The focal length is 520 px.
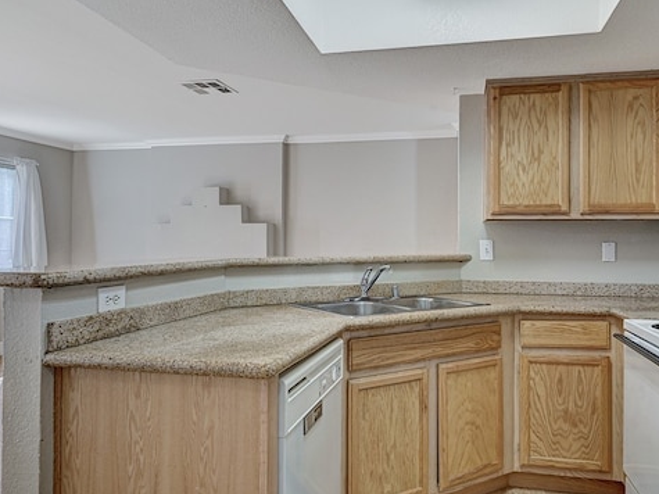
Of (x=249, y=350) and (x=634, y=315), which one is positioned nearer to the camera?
(x=249, y=350)

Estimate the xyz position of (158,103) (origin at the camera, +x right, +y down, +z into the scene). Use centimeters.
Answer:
(-146, -124, 449)

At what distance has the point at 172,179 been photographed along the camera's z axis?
6.16 meters

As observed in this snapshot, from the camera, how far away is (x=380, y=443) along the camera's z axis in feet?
6.69

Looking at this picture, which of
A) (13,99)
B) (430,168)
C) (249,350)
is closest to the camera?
(249,350)

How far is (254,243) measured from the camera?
18.6 ft

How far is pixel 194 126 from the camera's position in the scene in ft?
17.6

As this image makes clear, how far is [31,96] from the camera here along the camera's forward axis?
4.30 metres

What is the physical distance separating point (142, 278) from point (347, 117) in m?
3.47

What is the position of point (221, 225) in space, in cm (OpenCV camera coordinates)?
(-119, -24, 575)

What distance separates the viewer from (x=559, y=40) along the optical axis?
2.22 meters

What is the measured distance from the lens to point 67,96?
429 cm

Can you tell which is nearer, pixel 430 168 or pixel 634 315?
pixel 634 315

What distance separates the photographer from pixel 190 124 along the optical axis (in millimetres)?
5258

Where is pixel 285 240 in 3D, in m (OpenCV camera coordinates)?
(-0.49, -0.07, 5.84)

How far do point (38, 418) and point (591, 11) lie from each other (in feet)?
8.08

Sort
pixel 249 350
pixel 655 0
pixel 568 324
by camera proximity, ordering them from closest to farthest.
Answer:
pixel 249 350, pixel 655 0, pixel 568 324

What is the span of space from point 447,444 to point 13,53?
11.2 ft

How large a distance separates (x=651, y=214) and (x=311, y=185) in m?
3.77

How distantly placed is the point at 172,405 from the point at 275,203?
4509 millimetres

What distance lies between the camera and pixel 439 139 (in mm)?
5506

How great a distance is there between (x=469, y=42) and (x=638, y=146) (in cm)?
111

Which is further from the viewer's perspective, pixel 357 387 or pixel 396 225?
pixel 396 225
